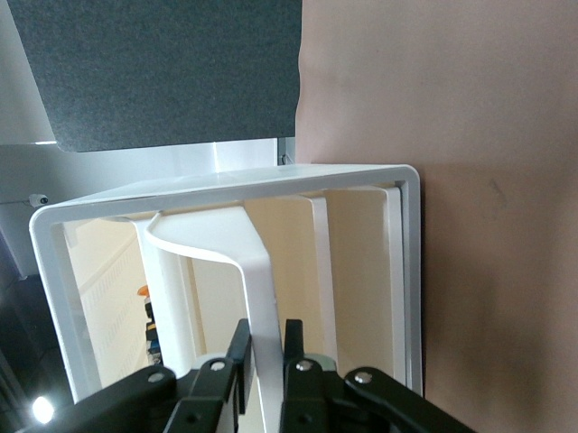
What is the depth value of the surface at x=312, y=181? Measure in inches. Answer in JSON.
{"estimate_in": 10.5}
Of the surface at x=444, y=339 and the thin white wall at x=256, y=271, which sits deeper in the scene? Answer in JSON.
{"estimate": "surface at x=444, y=339"}
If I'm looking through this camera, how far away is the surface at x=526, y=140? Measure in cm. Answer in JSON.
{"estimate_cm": 19.4}
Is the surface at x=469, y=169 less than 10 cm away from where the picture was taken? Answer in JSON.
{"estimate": false}
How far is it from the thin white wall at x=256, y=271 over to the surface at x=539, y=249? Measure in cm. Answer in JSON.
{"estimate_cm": 15.9}
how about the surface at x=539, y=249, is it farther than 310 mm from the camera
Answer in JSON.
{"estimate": false}
